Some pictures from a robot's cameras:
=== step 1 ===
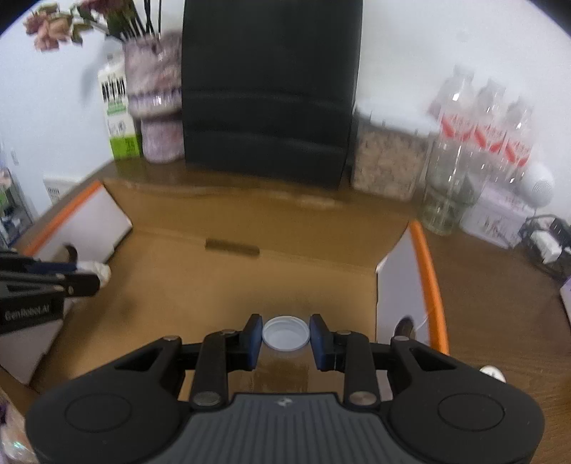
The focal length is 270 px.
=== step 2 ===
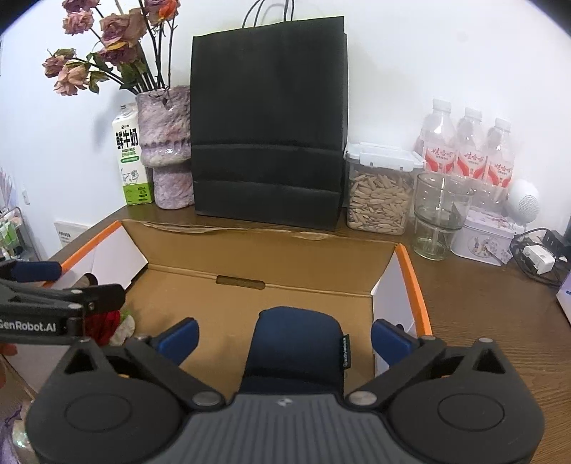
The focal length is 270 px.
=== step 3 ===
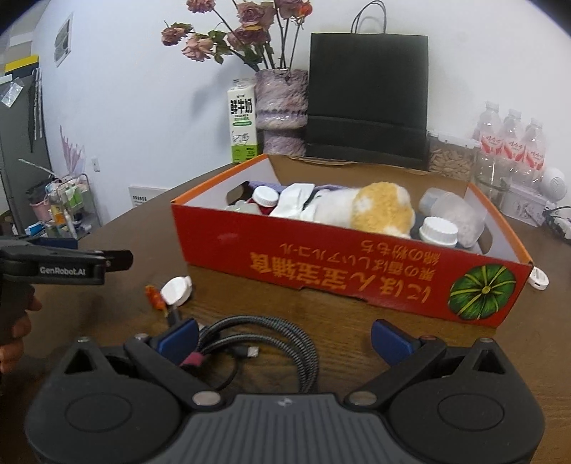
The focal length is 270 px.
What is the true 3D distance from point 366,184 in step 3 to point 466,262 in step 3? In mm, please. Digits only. 246
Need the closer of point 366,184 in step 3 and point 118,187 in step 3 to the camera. point 366,184 in step 3
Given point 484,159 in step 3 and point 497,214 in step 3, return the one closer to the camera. point 497,214 in step 3
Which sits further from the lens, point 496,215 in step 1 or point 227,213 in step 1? point 496,215 in step 1
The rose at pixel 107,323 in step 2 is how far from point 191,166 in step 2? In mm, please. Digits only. 315
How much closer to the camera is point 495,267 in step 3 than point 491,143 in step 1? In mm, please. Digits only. 135
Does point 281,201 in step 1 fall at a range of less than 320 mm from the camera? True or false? True.
